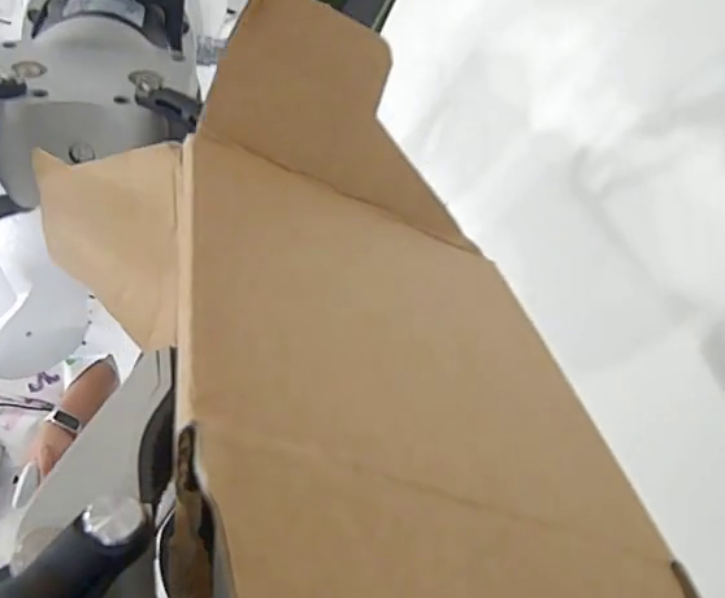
**Question:** Give me the range from the camera to the surface at (x=329, y=482). (Unit: mm) A rough figure will do.
**Answer:** 70 mm

**Question:** Can you tell how far the surface at (x=11, y=402) is from the camera? (Unit: mm) A rough figure will do.
**Answer:** 862 mm

**Question:** What is the direct line distance between the surface at (x=548, y=190) and the surface at (x=108, y=0)? (Unit: mm) A rough figure will do.
**Answer:** 228 mm

**Question:** how far apart the surface at (x=311, y=155) and the surface at (x=329, y=482)
(Unit: mm) A rough figure will do.
**Answer:** 75 mm

**Question:** How far off is the surface at (x=290, y=428) from whoever took this picture? (Unit: mm) A rough figure will do.
**Answer:** 73 mm

**Question:** Of the surface at (x=108, y=0) and the surface at (x=548, y=190), which has the smaller depth?
**Answer:** the surface at (x=108, y=0)

**Question:** Between the surface at (x=11, y=402) and the surface at (x=290, y=428), how far is it? (Unit: mm) A rough figure will do.
**Answer:** 963 mm

**Question:** what depth is the surface at (x=645, y=178) at
(Unit: mm) A rough figure will do.
**Answer:** 289 mm

